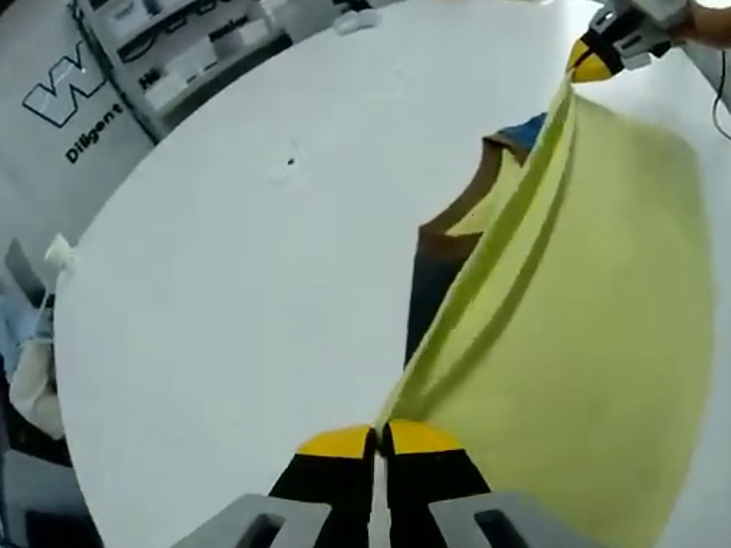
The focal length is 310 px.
From the camera, how far is pixel 157,89 in metres?
1.23 m.
Please tell me the depth of pixel 505,124 as seen from the camera. Answer in metres.
0.25 m.
Is the separation between pixel 187,212 and the camera under 0.1 m? True or false?
False.
How far from the camera would you say pixel 393,322 is in metres?
0.18 m.
How far back from the lens is pixel 305,158 in metres?
0.31 m.
